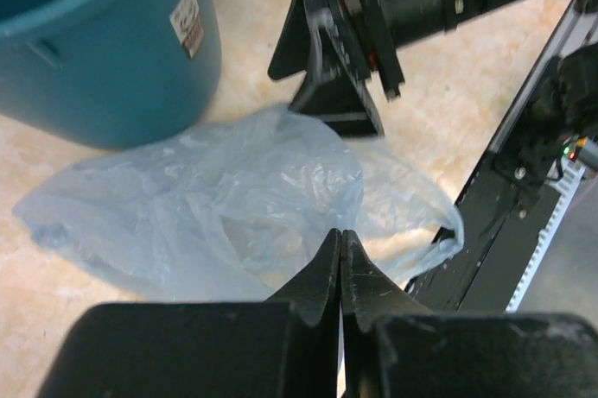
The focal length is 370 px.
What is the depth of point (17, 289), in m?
0.382
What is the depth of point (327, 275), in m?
0.096
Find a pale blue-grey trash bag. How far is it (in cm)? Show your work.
Position in the image: (192, 217)
Edges: (31, 233), (432, 181)
Apparent size = √((432 - 31)² + (233 - 181)²) = 404 px
True size ≈ 44.0 cm
Distance = focal length · true size / apparent size = 370 · 44.0 / 404 = 40.3 cm
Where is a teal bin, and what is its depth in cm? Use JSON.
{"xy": [95, 54], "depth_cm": 20.8}
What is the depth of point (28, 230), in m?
0.392
